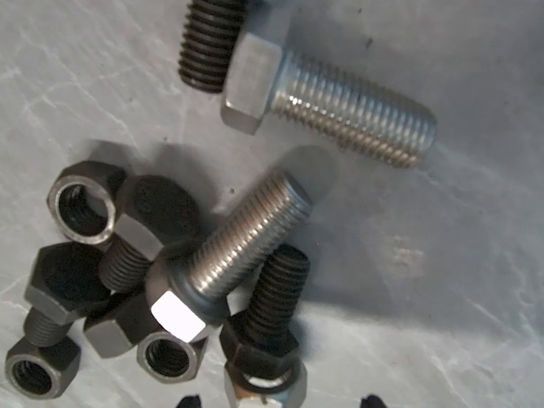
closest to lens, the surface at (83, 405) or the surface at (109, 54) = The surface at (109, 54).
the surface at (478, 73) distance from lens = 8.9cm.
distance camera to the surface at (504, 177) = 9.7cm.
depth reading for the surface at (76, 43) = 10.0cm.
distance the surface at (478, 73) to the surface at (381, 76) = 2.4cm.
